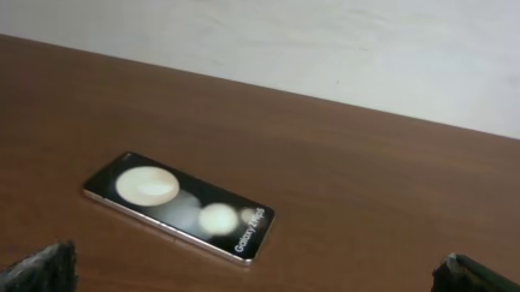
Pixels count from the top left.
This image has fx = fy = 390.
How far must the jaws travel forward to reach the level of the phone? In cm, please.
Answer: Approximately 21.6 cm.
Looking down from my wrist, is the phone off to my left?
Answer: Yep.
